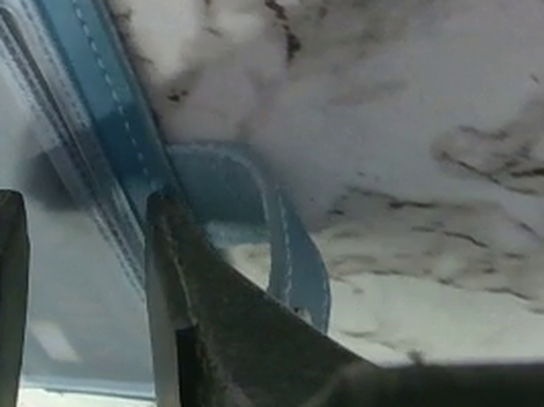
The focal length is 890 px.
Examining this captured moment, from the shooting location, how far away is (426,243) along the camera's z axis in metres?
0.143

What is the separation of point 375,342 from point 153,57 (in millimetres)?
64

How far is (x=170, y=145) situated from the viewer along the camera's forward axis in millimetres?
146

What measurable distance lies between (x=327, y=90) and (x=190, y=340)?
5.4 centimetres

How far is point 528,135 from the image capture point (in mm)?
126

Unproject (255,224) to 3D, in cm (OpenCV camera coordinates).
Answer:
(-0.3, 0.3, 15.0)

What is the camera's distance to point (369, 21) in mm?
121

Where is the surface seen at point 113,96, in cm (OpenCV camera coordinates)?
(-2.6, -1.7, 13.9)

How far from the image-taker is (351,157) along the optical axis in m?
0.137

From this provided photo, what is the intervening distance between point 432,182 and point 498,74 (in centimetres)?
2.1

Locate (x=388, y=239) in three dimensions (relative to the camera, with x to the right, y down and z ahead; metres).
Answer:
(0.017, 0.005, 0.145)

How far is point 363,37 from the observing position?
0.403 ft

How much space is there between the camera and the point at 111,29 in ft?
0.437

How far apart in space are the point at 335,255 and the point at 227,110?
3.1cm

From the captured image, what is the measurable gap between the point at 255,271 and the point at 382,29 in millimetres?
53

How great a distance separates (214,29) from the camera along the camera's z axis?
129mm

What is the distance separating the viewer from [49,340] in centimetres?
18.5

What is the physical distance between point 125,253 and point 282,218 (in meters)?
0.034
